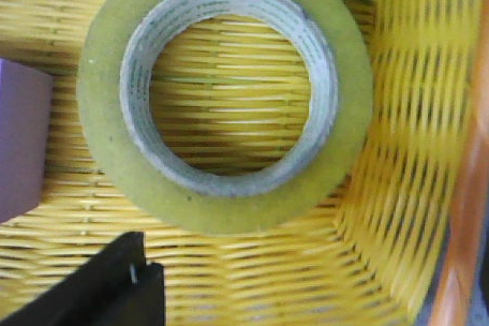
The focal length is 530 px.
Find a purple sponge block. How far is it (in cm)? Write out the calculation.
Pixel: (10, 93)
Endpoints: (10, 62), (10, 218)
Size in pixels = 218 - 62 = 156 px
True size: about 6.0 cm
Depth = focal length * true size / size in pixels = 530 * 6.0 / 156 = 20.4 cm
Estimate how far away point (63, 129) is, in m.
0.24
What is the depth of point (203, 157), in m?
0.25
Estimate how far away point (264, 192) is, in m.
0.21
